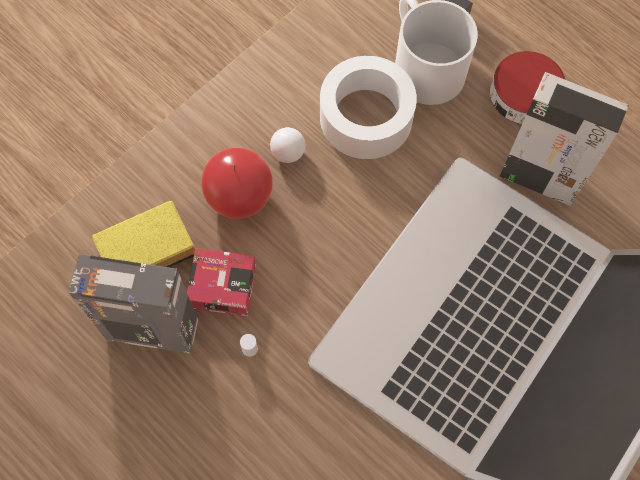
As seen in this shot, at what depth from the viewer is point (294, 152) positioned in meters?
1.058

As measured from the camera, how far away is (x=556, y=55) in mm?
1941

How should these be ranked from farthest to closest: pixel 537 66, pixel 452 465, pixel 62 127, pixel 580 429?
pixel 62 127 → pixel 537 66 → pixel 452 465 → pixel 580 429

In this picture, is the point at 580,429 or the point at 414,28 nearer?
the point at 580,429

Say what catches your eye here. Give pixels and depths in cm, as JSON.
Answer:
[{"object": "sponge", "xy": [148, 238], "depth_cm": 102.2}, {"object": "box", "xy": [135, 302], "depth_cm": 84.8}]

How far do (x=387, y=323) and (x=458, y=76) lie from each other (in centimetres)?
30.1

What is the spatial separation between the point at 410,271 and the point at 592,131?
0.247 m

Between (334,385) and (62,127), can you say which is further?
(62,127)

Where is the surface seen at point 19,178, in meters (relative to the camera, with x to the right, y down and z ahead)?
(-0.595, -0.122, 1.832)

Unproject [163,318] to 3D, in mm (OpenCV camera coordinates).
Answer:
(-149, 75, 883)

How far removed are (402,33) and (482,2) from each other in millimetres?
1010

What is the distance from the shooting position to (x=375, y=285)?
1021 millimetres

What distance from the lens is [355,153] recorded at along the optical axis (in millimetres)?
1081

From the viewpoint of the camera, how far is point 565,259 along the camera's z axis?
3.388 feet

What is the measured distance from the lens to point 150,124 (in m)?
1.877

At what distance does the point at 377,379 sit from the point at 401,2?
0.450 meters

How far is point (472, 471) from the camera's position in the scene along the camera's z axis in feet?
3.097

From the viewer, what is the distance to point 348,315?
1.009m
